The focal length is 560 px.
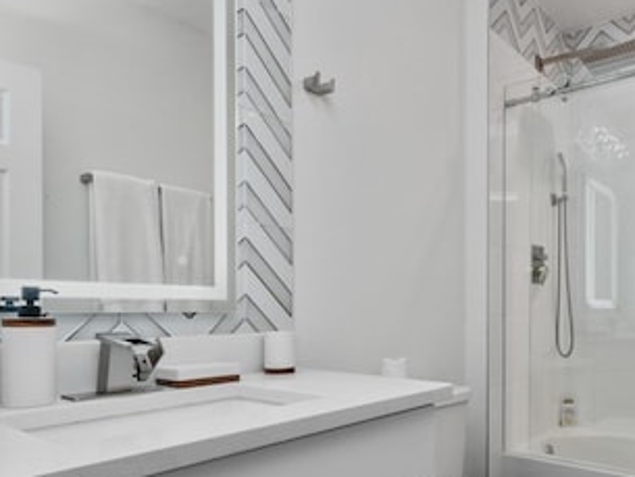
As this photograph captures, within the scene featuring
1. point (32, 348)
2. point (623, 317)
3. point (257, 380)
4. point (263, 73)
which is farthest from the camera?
point (623, 317)

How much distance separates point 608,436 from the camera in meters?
2.02

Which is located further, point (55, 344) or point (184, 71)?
point (184, 71)

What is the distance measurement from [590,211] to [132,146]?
5.86 feet

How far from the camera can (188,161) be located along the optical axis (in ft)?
4.85

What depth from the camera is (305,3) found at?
1.73 meters

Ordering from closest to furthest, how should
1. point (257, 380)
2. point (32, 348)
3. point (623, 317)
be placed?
1. point (32, 348)
2. point (257, 380)
3. point (623, 317)

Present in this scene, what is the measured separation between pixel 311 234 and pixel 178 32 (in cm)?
58

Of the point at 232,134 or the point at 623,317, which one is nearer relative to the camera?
the point at 232,134

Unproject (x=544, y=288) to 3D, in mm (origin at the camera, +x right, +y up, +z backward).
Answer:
(1006, -217, -2309)

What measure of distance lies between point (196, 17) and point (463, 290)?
1.31m

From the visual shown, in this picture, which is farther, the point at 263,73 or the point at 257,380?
the point at 263,73

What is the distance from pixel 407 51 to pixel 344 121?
47 centimetres

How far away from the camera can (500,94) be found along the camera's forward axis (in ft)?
7.61

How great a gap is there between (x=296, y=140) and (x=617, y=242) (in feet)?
4.67

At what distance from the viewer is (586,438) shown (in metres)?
2.09

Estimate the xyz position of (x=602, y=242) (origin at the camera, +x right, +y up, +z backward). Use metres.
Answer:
(1.22, -0.01, -2.20)

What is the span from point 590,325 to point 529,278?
0.34 metres

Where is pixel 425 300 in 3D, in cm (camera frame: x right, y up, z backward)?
(40, -23, -199)

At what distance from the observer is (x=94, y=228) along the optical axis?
4.38ft

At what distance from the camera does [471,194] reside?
2.25 meters

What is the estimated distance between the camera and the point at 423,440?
1129mm

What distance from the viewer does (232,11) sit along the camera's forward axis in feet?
5.12
